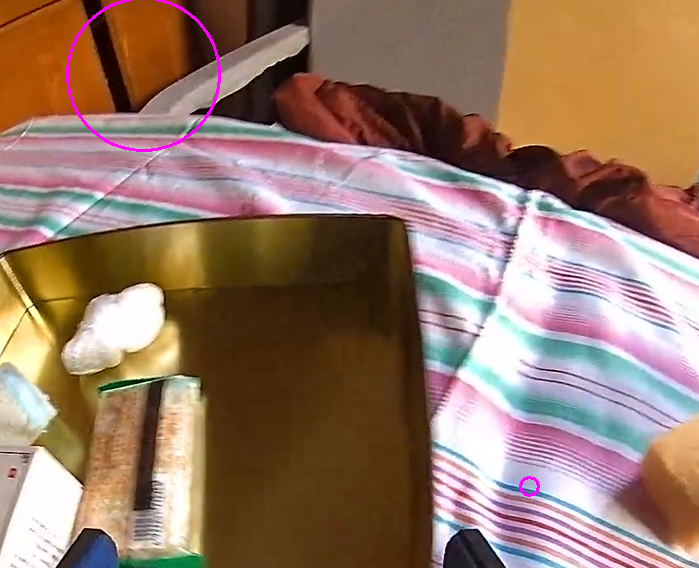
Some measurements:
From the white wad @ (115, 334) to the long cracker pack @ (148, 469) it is 3.6 inches.
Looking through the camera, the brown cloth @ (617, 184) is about 14.8 inches away.
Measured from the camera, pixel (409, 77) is 35.2 inches away.
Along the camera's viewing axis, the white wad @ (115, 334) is 10.1 inches out.
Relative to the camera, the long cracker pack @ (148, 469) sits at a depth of 7.6 inches.
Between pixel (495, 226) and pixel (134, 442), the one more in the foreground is pixel (134, 442).
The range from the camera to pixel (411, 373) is 9.4 inches.
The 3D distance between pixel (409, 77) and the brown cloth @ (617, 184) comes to 24.0 inches.
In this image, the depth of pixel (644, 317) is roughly 11.5 inches.
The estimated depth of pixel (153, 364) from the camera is 10.6 inches.
